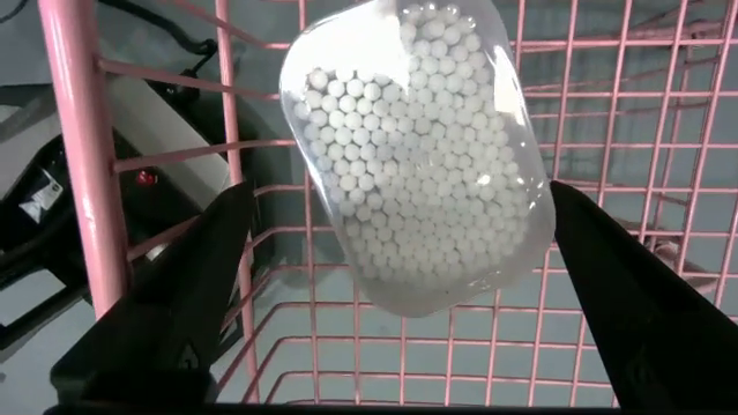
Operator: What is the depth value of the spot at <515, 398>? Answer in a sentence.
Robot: The estimated depth of the spot at <515, 398> from the camera is 75.3 cm.
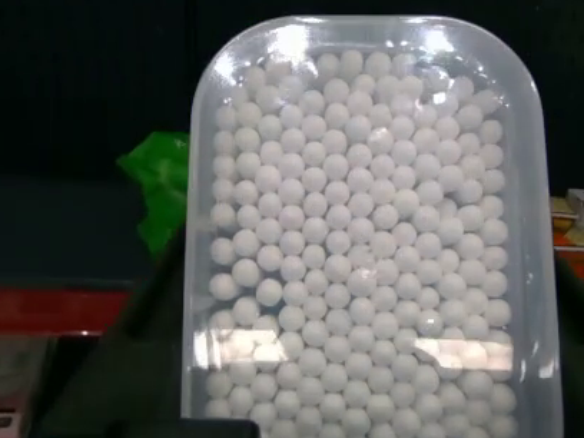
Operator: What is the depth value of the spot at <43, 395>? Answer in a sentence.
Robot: The estimated depth of the spot at <43, 395> from the camera is 72.1 cm.
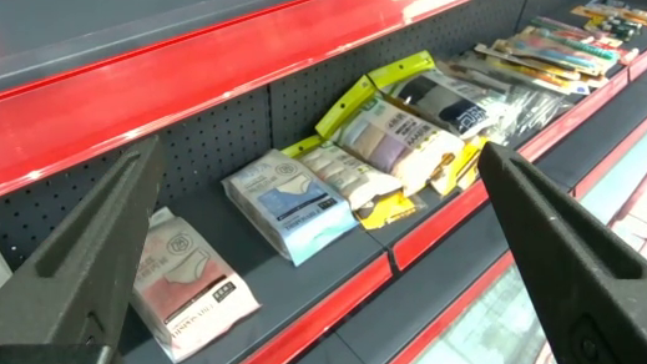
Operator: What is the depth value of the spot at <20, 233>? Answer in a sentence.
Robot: The estimated depth of the spot at <20, 233> from the camera is 55.8 cm.
